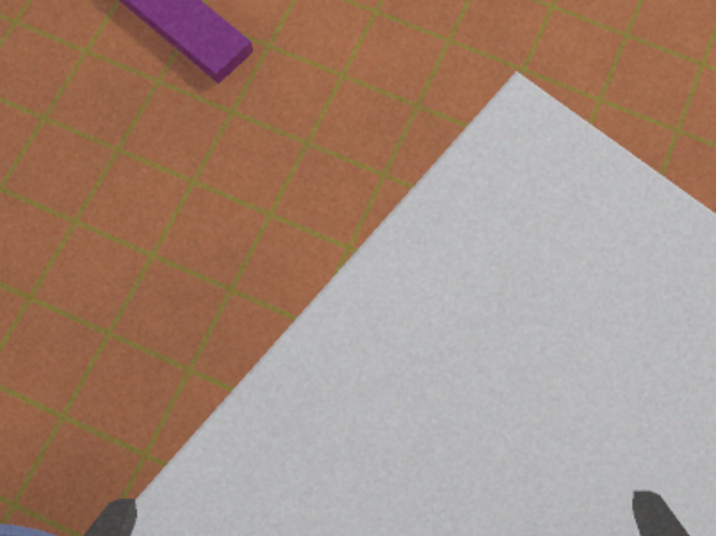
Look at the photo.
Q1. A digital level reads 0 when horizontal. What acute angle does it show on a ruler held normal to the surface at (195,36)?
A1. Around 90°.

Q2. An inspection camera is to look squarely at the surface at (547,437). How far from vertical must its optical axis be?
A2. Around 0°.

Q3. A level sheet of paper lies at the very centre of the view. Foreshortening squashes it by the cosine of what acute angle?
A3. Around 18°.

